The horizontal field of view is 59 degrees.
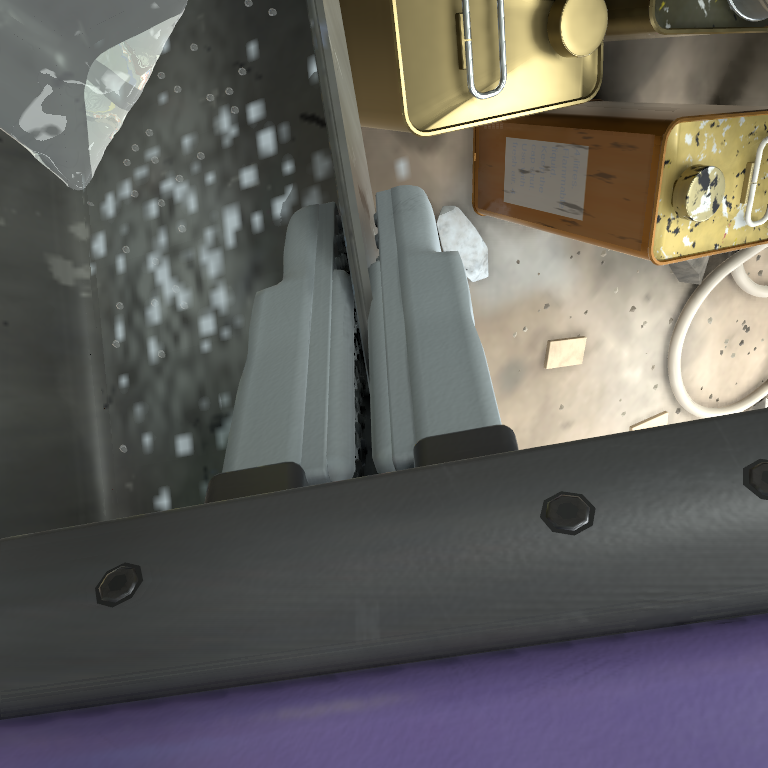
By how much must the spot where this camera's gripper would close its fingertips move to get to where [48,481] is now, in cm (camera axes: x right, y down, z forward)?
(-8.6, 5.5, 3.1)

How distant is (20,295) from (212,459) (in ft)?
0.230

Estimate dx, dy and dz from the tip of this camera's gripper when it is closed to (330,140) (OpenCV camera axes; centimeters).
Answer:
(-0.6, -1.3, -3.4)

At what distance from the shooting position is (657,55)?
71.3 cm

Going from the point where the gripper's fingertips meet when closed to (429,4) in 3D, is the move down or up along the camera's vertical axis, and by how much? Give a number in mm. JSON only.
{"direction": "up", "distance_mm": 185}

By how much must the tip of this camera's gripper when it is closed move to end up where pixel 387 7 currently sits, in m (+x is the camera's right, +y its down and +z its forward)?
(0.005, -0.180, 0.229)

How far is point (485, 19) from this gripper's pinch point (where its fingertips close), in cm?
32.0

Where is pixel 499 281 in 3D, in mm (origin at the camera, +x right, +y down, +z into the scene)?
(123, -109, 726)

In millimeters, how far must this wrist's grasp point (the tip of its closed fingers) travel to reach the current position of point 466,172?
545

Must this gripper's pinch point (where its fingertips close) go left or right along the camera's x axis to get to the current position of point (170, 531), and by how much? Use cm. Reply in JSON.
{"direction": "left", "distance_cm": 1.9}

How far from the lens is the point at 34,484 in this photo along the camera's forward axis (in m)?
0.179

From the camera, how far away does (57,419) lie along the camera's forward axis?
0.188 m

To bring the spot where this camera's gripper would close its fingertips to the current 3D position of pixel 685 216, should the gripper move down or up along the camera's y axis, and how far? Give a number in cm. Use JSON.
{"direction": "up", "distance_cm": 8.8}

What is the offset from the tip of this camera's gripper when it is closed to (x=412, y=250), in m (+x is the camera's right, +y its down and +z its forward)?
(0.008, 0.006, -0.031)

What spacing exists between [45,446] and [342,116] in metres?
0.120

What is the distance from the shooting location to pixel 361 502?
0.068 m

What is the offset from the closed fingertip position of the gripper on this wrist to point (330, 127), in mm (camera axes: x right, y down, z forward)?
(-6, -15, -33)

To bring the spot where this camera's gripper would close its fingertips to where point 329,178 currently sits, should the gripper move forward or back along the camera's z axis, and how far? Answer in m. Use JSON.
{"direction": "forward", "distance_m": 0.027}

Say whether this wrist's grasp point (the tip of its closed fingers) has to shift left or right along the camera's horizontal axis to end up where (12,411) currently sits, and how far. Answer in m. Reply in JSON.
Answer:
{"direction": "left", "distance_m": 0.094}
